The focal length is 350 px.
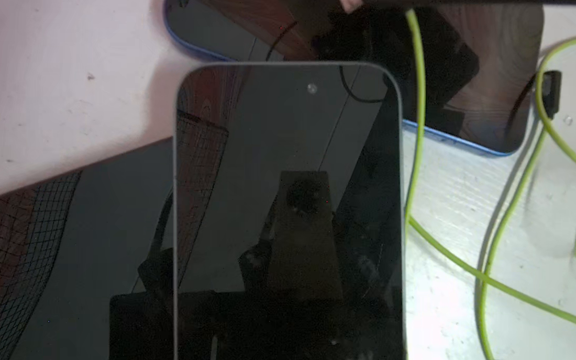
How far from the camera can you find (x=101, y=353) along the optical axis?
0.114m

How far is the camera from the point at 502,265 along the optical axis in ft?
0.460

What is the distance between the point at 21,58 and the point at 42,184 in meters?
0.042

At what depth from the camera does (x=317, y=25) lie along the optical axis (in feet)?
0.436

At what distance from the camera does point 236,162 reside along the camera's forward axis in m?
0.122

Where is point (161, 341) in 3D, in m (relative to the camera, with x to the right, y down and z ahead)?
(-0.041, 0.050, 0.117)

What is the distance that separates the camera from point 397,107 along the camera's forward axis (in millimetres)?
129

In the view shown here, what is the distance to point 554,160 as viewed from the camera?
14.8 cm

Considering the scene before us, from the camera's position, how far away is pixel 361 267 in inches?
4.80

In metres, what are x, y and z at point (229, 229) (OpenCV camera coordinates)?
(-0.019, 0.016, 0.120)

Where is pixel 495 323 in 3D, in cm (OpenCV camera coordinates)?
(8.5, 5.5, 13.7)

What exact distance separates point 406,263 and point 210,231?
0.248ft

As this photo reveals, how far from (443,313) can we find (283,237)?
7.2 cm

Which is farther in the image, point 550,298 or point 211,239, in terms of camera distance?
point 550,298

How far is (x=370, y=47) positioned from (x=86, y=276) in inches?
4.89

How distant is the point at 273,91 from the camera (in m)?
0.125

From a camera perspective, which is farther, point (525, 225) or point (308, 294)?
point (525, 225)

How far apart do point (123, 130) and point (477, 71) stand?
13.7 cm

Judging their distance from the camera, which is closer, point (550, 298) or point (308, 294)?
point (308, 294)

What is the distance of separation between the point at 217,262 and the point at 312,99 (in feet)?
0.204

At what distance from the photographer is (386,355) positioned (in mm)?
120
